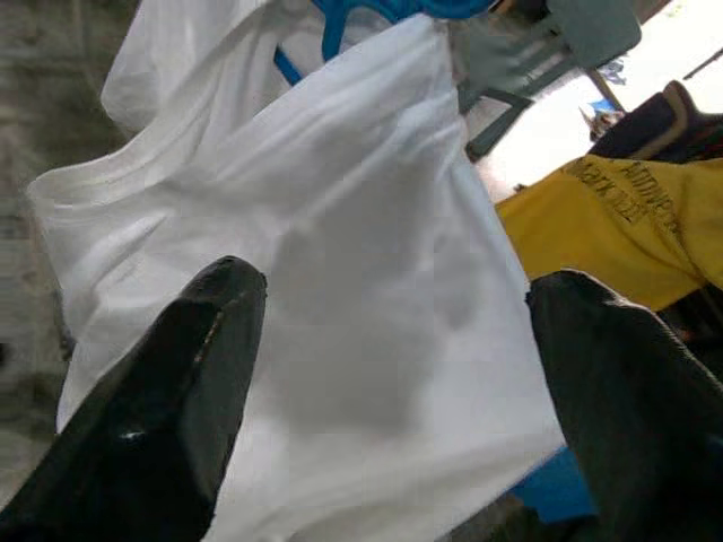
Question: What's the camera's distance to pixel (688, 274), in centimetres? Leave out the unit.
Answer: 65.9

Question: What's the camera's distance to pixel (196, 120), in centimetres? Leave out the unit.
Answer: 25.6

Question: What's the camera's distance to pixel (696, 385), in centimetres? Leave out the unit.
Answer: 6.2

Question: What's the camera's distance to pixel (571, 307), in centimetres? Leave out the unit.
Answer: 8.3

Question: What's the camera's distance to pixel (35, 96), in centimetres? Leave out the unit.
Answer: 93.9

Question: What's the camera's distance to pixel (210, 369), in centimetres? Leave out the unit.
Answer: 6.7

